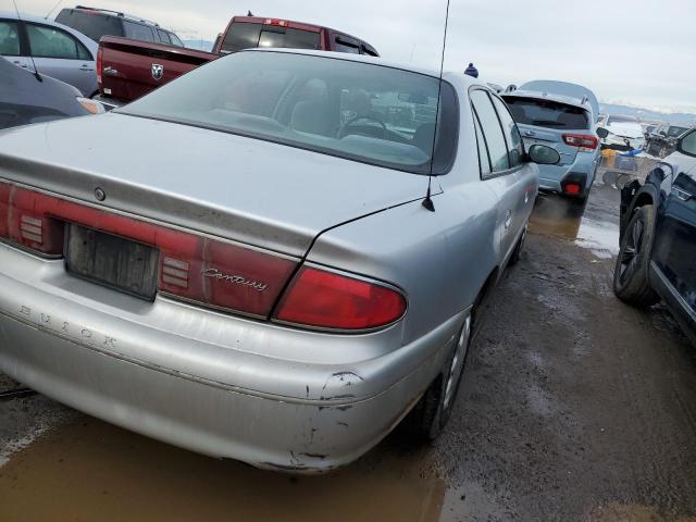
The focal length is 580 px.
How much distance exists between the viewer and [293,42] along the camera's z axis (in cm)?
802

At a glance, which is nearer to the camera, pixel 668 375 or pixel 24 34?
pixel 668 375

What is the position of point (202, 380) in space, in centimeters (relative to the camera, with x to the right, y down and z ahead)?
(-38, 31, 151)

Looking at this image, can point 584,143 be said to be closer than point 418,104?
No

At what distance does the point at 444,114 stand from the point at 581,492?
1.66m

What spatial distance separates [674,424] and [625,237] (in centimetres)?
225

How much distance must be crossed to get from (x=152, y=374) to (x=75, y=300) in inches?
13.4

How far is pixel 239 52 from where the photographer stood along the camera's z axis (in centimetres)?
313

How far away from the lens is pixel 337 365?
4.99 ft

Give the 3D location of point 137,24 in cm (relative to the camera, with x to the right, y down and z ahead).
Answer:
(-382, -430, 1056)

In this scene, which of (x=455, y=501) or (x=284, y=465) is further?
(x=455, y=501)

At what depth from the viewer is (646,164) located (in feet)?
59.3

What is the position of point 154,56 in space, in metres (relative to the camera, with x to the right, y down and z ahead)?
(-2.19, -2.33, 6.60)

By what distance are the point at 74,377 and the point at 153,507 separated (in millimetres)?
553

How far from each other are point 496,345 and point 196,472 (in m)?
2.14

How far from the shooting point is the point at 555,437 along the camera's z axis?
2717 millimetres

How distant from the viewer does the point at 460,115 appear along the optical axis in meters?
2.54

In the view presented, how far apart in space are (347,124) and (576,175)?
245 inches

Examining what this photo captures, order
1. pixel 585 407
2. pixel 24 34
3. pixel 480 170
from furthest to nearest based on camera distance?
pixel 24 34 > pixel 585 407 > pixel 480 170

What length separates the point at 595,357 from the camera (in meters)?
3.72

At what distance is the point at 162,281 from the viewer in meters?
1.62

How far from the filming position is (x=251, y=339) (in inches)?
60.4

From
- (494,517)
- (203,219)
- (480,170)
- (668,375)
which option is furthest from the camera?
(668,375)
